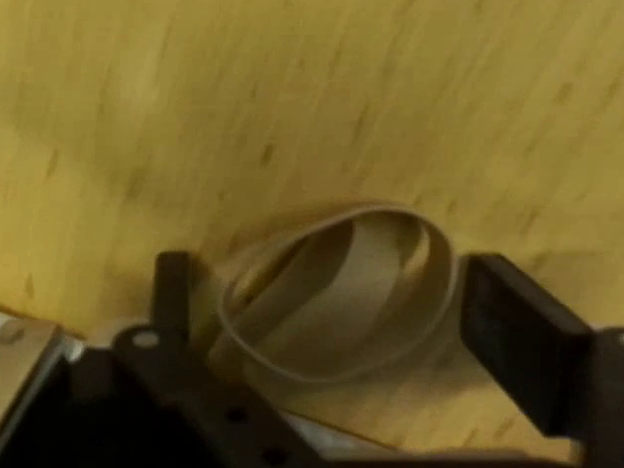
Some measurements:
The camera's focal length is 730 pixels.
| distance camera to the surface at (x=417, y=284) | 0.168 meters. |
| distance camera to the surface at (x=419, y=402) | 0.186 meters. |
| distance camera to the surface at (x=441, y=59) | 0.143 meters. |
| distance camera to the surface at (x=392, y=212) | 0.158 meters. |
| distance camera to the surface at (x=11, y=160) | 0.150 meters. |
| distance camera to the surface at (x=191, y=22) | 0.137 meters. |
